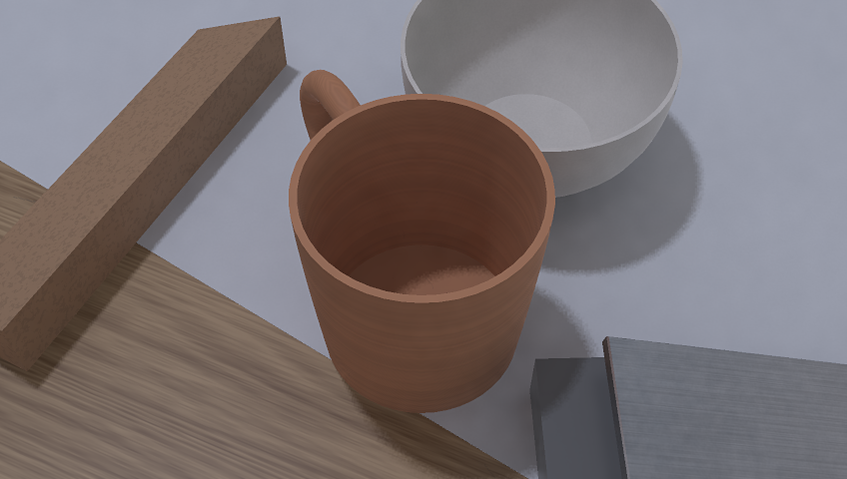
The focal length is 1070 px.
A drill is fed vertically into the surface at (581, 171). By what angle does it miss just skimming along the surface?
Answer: 5 deg
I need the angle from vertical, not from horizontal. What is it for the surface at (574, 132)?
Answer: 90 deg
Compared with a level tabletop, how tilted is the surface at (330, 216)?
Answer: 86 deg
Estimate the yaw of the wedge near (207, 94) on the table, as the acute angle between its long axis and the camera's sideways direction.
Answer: 62 deg
